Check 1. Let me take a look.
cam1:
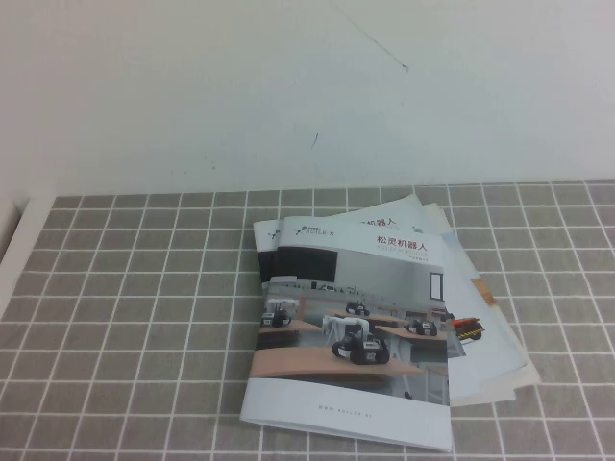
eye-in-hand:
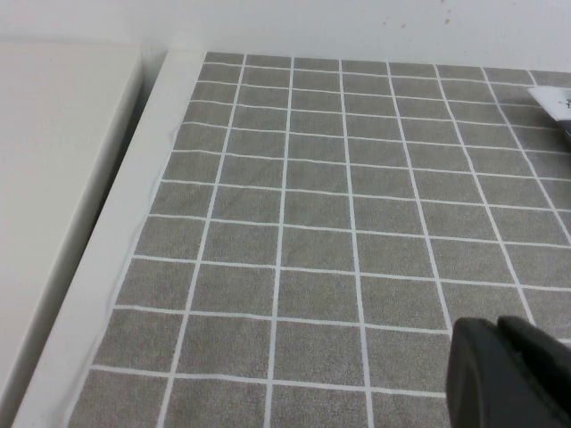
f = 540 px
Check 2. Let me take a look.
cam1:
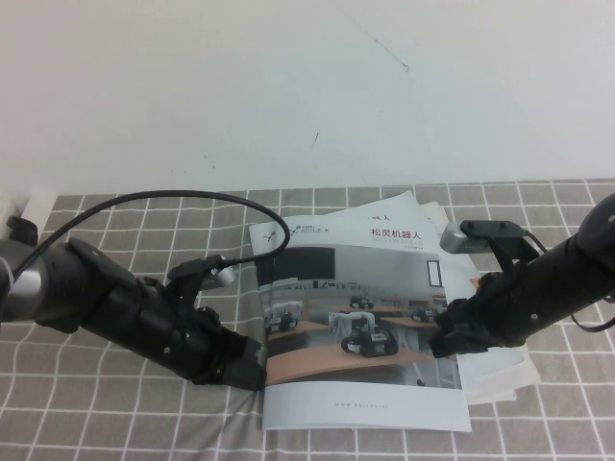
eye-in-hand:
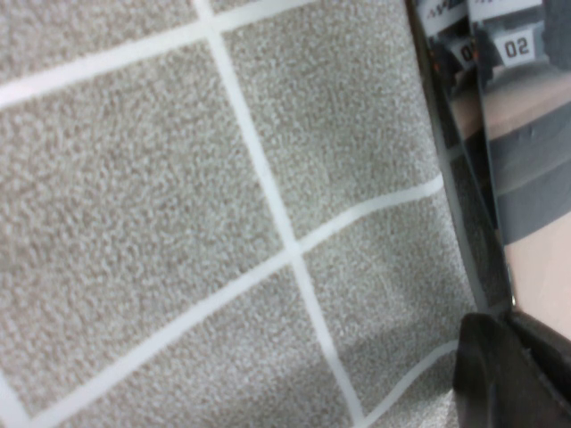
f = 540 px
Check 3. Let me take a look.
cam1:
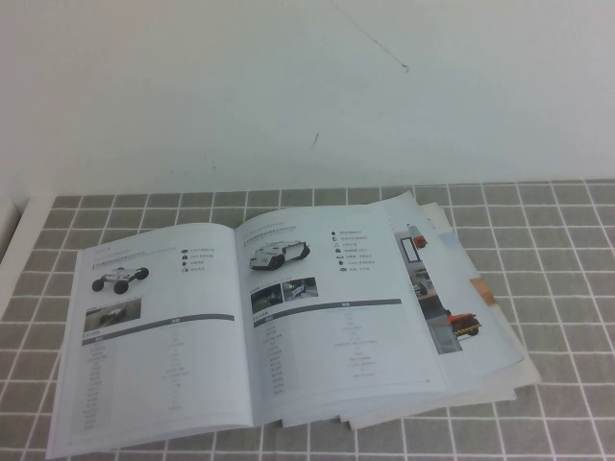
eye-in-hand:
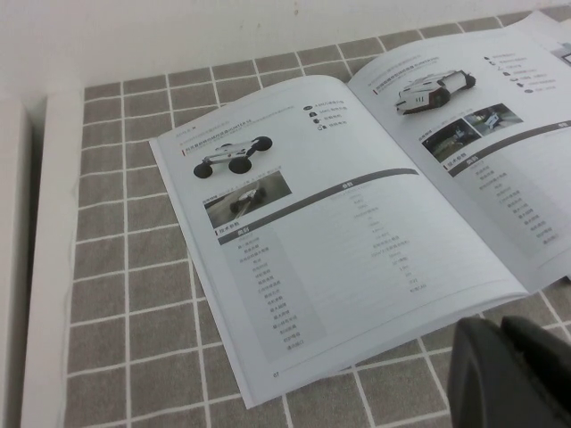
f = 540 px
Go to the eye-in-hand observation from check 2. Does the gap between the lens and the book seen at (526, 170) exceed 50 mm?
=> yes
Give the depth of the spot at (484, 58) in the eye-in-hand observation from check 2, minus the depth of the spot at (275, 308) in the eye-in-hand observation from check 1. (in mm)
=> -209 mm
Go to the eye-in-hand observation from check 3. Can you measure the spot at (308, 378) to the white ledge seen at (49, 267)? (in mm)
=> 225 mm
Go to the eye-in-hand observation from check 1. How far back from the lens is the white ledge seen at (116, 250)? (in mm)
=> 337 mm
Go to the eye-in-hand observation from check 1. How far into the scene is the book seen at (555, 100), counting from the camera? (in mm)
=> 482 mm
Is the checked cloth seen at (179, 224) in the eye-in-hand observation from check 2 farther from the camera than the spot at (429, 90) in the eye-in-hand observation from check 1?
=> no
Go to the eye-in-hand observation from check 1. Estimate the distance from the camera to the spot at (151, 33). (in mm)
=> 551 mm
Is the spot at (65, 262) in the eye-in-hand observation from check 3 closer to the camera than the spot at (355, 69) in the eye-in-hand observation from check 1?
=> yes
